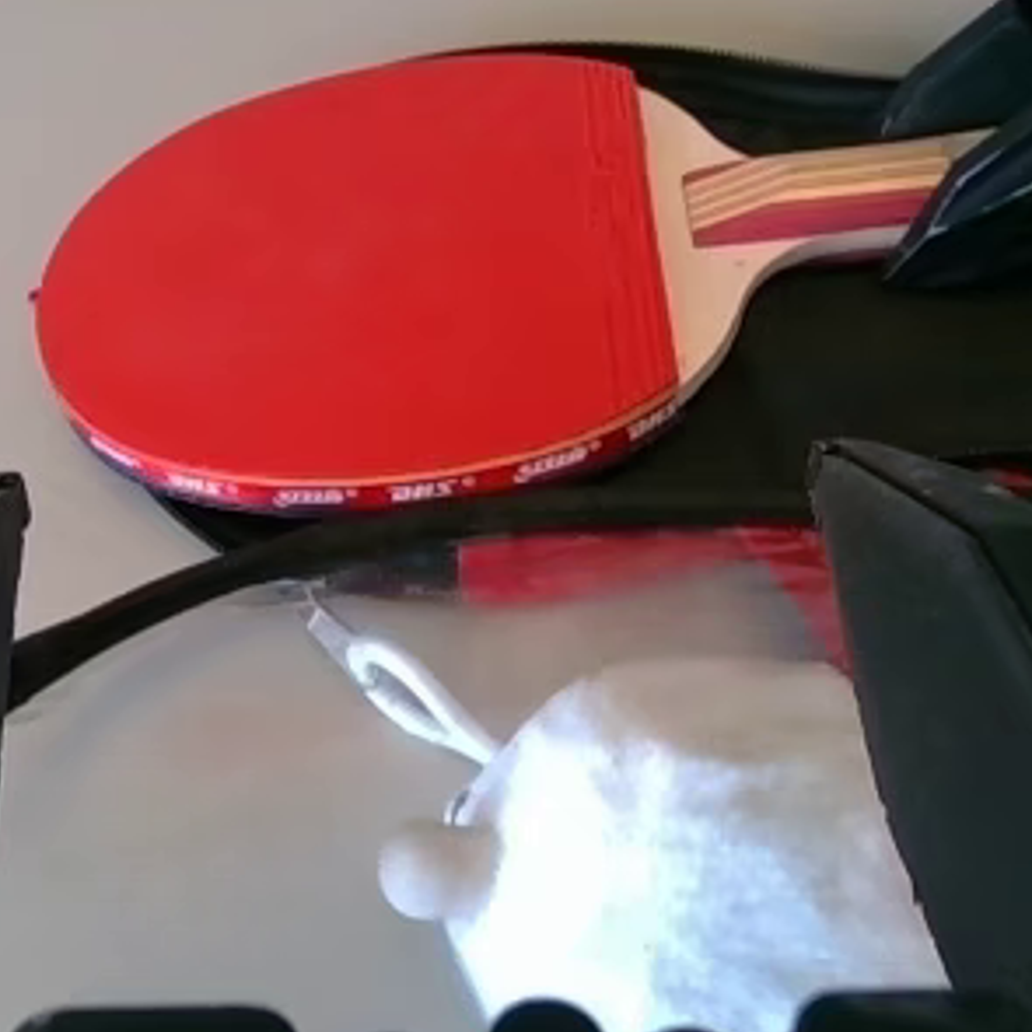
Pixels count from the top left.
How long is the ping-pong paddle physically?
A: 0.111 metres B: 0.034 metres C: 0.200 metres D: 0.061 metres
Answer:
C
